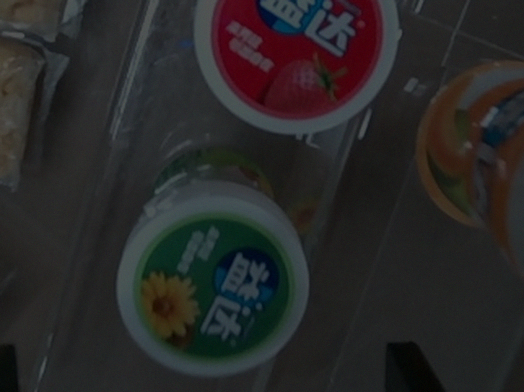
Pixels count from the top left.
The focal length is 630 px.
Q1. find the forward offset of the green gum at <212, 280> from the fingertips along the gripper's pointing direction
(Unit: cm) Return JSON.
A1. {"result_cm": 2.3}

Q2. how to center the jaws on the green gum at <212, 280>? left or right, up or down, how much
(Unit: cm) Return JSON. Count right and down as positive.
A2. {"right_cm": 0.0, "down_cm": -0.9}

